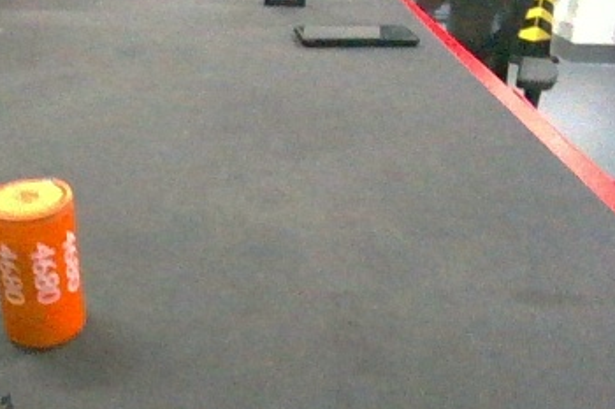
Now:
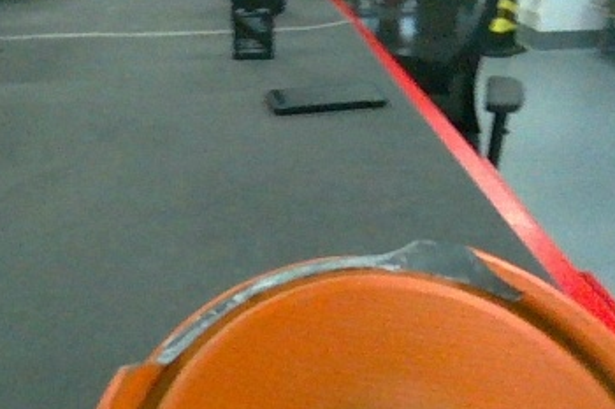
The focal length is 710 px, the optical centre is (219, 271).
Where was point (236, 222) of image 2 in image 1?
[255, 121]
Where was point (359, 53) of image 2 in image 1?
[392, 6]
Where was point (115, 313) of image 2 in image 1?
[123, 181]
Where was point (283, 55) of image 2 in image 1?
[315, 5]
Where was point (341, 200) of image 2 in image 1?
[366, 113]
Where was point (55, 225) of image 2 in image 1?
[69, 114]
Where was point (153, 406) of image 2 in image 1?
moved
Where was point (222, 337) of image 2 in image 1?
moved
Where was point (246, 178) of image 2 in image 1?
[269, 91]
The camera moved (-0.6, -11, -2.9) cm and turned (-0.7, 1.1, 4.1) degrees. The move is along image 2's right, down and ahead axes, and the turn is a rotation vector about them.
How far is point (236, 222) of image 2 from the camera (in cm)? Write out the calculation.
Same point in image 1: (255, 121)
Lens distortion: small
Corrected for the turn = (255, 121) rotated by (0.7, -1.1, -4.1) degrees = (230, 110)
Shift in y = 110 - 222 = -112 px
Pixels from centre = 110 - 271 = -161 px
Depth = (focal length * move down - pixels from centre * move ahead) / shift = (710 * (-11) - (-161) * (-2.9)) / (-112) = (-7810 - 466.9) / (-112) = -8276.9 / (-112) = 73.9 cm
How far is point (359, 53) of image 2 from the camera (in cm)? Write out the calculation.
Same point in image 1: (392, 6)
Lens distortion: small
Corrected for the turn = (392, 6) rotated by (0.7, -1.1, -4.1) degrees = (359, -14)
Shift in y = -14 - 53 = -67 px
Pixels from centre = -14 - 271 = -285 px
Depth = (focal length * move down - pixels from centre * move ahead) / shift = (710 * (-11) - (-285) * (-2.9)) / (-67) = (-7810 - 826.5) / (-67) = -8636.5 / (-67) = 128.9 cm
